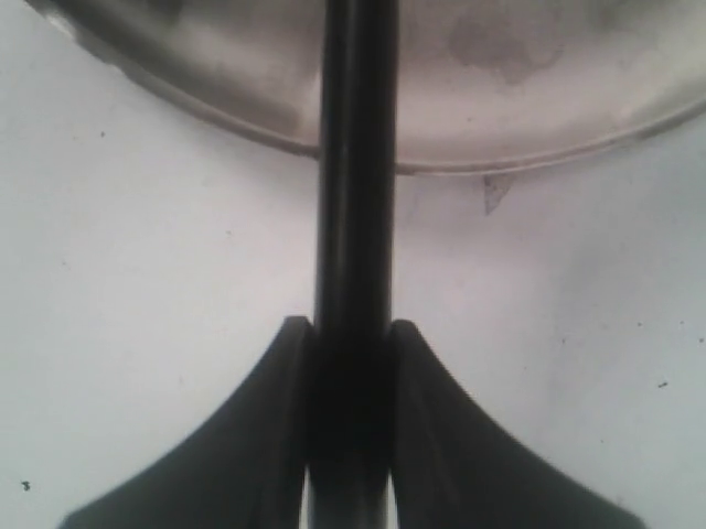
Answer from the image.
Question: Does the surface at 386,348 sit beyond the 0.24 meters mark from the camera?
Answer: no

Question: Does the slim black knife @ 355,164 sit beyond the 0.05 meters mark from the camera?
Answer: yes

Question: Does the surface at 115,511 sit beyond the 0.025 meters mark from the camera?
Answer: yes

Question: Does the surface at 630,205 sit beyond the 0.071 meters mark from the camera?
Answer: yes

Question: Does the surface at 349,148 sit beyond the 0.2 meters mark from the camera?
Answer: no

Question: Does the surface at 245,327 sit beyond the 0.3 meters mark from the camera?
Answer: no

